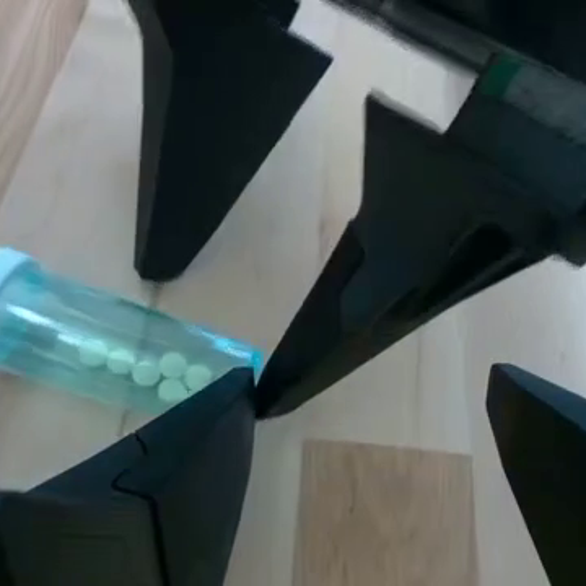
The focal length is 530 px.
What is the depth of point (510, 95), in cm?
7.5
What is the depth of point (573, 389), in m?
0.160
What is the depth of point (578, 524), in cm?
7.5
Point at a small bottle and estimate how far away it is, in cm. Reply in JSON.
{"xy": [34, 326], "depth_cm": 11.8}
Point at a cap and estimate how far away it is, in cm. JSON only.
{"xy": [2, 261], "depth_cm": 11.7}
